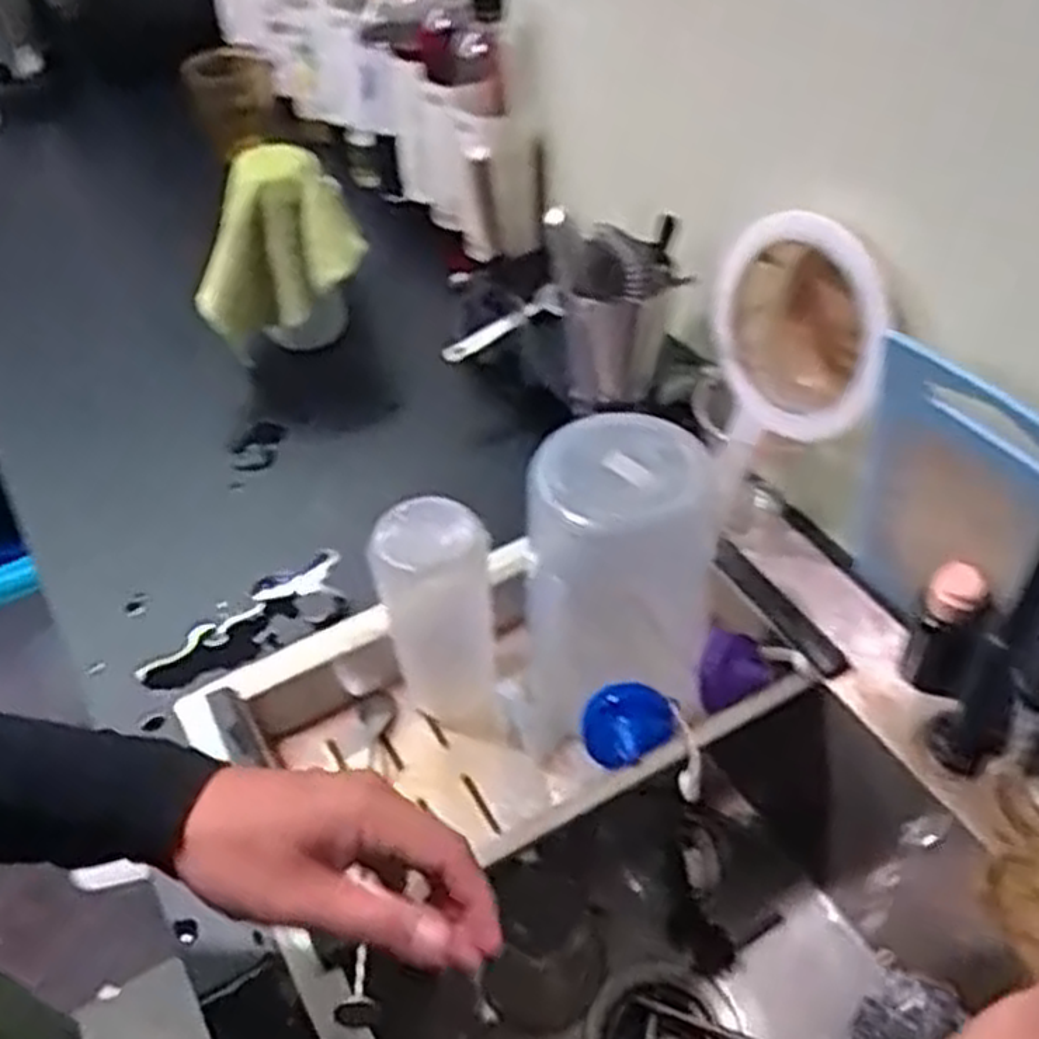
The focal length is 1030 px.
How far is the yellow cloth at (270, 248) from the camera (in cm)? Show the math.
Endpoints: (282, 142), (284, 346)
Actual size ~ 17.2 cm
Apparent size = sqrt((284 - 282)**2 + (346 - 142)**2) = 204 px
Distance from the camera = focal length * actual size / apparent size = 1030 * 17.2 / 204 = 86.8 cm
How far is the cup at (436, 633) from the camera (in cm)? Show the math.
Endpoints: (429, 496), (452, 729)
Actual size ~ 15.3 cm
Apparent size = sqrt((452 - 429)**2 + (729 - 496)**2) = 234 px
Distance from the camera = focal length * actual size / apparent size = 1030 * 15.3 / 234 = 67.3 cm
